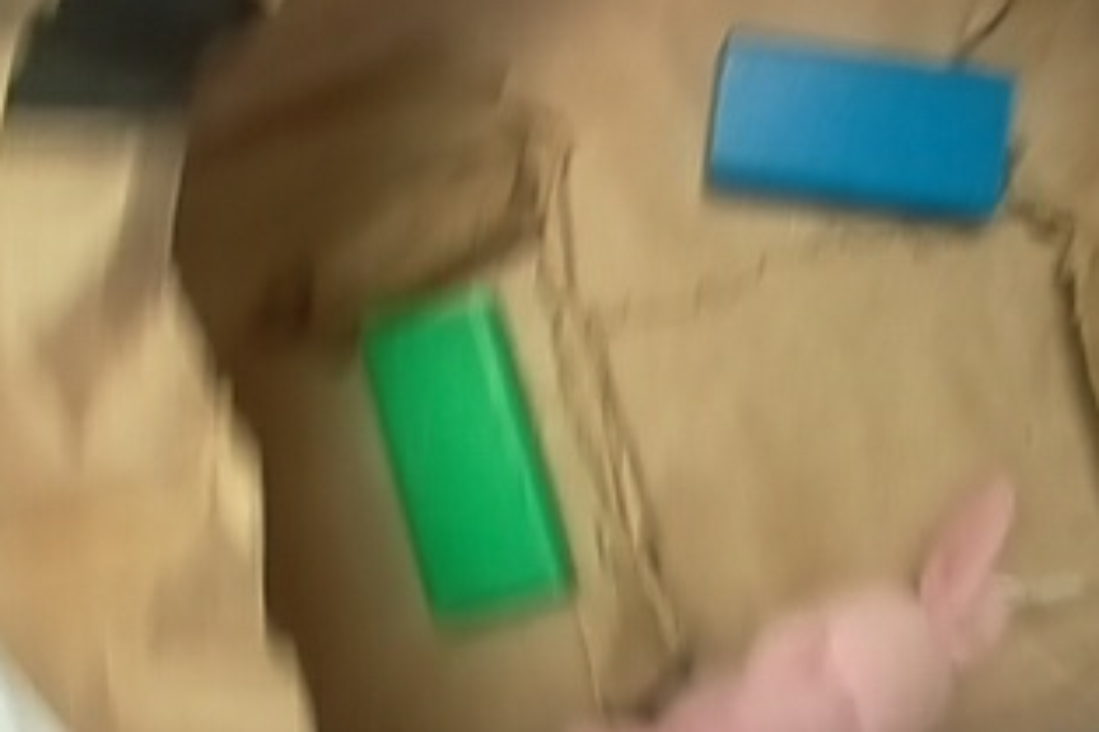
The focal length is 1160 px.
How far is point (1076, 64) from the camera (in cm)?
25.2
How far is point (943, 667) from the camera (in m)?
0.227
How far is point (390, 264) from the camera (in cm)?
24.2
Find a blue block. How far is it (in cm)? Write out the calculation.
Pixel: (831, 127)
Endpoints: (716, 109), (1004, 146)
Size in the image = √((1004 − 716)² + (146 − 109)²) = 290 px
Real size ≈ 6.1 cm
Depth = focal length × real size / size in the image = 1160 × 6.1 / 290 = 24.4 cm
